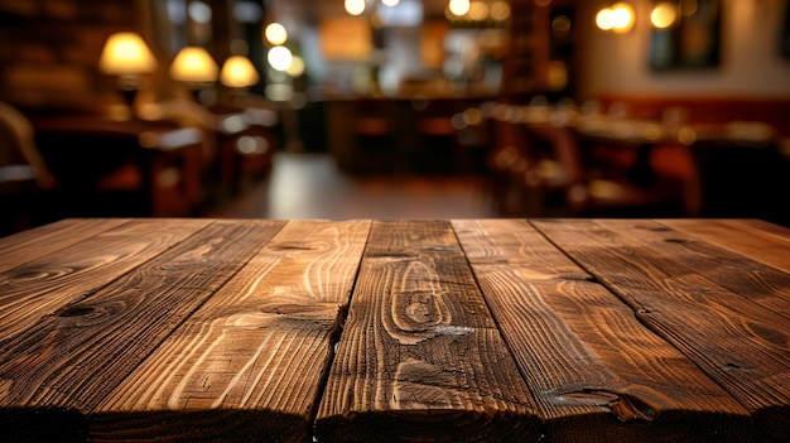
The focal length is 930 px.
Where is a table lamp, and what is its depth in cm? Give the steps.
Location: (126, 62)
Edge pixels: (123, 32), (130, 106)
Apparent size = √((130 − 123)² + (106 − 32)²) = 74 px
Real size ≈ 40.0 cm
Depth = focal length × real size / apparent size = 930 × 40.0 / 74 = 502.7 cm
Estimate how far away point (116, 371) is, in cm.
211.8
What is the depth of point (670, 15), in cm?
577.0
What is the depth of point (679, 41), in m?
5.72
